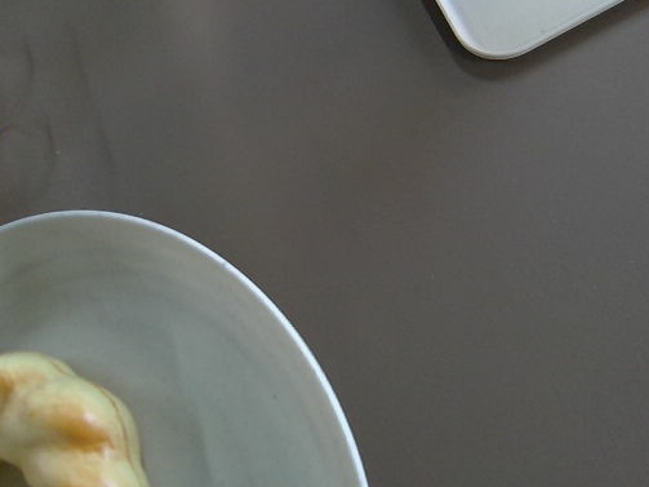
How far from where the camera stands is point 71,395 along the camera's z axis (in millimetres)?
185

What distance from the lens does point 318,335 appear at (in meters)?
0.402

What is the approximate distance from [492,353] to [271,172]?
199mm

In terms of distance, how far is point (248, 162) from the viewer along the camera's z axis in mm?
447

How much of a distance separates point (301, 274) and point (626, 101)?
0.236 m

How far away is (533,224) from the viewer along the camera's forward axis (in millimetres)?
374

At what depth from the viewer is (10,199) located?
514mm

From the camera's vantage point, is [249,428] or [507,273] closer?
[249,428]

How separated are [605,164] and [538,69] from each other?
0.078 m

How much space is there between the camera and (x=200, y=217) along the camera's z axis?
0.450 m

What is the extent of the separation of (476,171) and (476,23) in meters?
0.105

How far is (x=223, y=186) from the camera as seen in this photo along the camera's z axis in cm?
44.9

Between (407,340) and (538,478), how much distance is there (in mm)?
108

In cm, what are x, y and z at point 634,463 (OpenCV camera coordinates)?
(17.1, 12.1, 33.1)

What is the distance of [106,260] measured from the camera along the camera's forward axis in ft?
0.647

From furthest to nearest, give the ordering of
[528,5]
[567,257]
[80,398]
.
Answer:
[528,5], [567,257], [80,398]

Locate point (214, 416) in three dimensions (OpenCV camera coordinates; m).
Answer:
(-0.035, 0.056, 0.192)

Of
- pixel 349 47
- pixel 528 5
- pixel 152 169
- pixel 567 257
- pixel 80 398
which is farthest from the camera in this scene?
pixel 152 169

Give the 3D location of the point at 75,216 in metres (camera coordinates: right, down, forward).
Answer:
(-0.080, -0.009, 0.192)

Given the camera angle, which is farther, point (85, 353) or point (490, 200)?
point (490, 200)

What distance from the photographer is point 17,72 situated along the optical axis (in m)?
0.543

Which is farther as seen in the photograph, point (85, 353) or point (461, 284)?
point (461, 284)

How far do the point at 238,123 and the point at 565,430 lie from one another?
308mm
